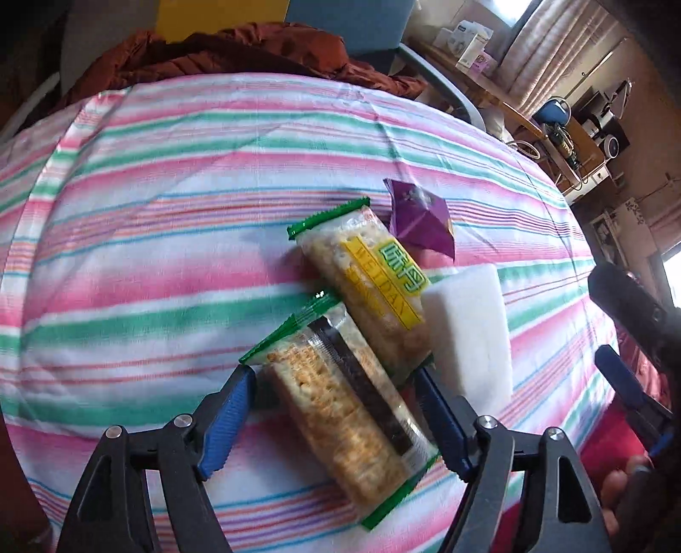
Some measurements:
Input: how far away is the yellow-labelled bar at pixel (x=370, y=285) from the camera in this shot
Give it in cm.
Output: Close to 13.5 centimeters.
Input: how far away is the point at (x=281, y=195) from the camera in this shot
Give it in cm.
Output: Close to 16.3 centimeters.
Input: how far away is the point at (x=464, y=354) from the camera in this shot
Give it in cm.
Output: Close to 11.9 centimeters.
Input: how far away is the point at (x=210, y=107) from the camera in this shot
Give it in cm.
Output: Close to 17.6 centimeters.
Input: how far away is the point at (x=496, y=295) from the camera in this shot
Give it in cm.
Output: Close to 13.5 centimeters.
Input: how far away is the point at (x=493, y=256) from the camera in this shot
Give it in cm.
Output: Close to 21.4 centimeters.
